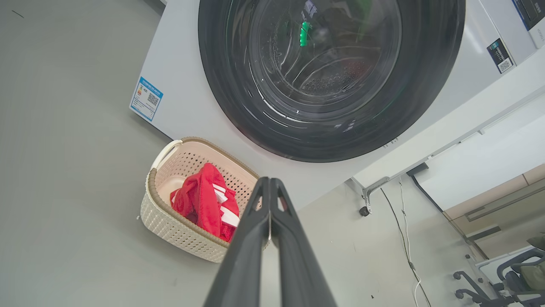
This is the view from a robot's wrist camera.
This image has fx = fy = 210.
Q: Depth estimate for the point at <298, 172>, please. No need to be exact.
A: 594 millimeters
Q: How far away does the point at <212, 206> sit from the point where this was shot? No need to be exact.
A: 449 millimeters
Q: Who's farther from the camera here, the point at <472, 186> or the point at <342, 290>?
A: The point at <472, 186>
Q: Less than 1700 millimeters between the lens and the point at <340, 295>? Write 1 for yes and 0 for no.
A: 1
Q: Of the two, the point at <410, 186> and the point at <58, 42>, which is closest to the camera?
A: The point at <58, 42>
